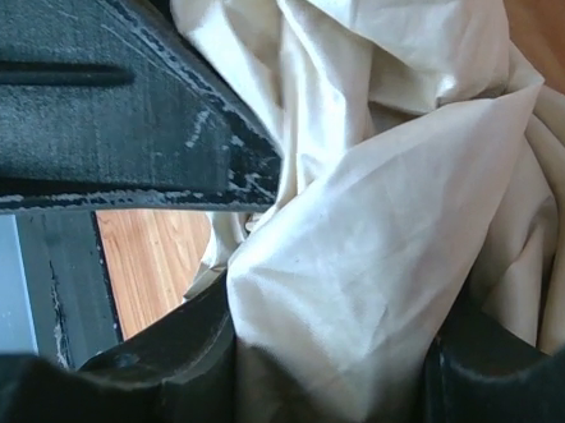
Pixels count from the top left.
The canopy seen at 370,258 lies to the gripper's right.
